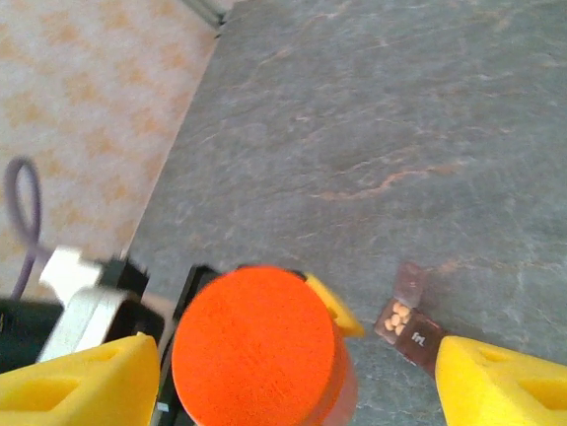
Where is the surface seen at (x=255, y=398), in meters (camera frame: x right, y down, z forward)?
(-0.007, 0.050, 0.104)

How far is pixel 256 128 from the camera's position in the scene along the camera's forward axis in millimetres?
585

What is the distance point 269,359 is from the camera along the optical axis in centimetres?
10.8

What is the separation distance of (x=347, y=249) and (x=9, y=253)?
1.892 feet

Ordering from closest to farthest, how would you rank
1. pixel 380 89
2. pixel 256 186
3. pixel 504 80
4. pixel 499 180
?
pixel 499 180 < pixel 504 80 < pixel 380 89 < pixel 256 186

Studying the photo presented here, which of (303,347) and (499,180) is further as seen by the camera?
(499,180)

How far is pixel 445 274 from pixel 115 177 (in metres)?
0.628

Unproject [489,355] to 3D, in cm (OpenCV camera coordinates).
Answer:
(4.3, 3.0, 7.9)

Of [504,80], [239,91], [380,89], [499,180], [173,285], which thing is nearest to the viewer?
[499,180]

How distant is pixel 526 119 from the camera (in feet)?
1.143

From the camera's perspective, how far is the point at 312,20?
0.578 meters

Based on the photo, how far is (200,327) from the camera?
11.6 centimetres

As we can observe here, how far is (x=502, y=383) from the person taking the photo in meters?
0.067

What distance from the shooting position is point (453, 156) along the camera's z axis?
0.382m

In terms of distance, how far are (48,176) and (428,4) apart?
0.643 metres

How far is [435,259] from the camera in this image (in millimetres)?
365

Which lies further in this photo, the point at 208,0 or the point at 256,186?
the point at 208,0

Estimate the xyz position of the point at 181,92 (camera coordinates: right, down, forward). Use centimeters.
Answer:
(-20.9, -24.9, 79.6)

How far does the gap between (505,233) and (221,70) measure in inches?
21.53

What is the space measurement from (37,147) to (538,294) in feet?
2.374

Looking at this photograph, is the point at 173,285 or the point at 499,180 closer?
the point at 499,180

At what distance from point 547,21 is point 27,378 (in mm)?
472

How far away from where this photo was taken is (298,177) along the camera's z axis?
50.4cm
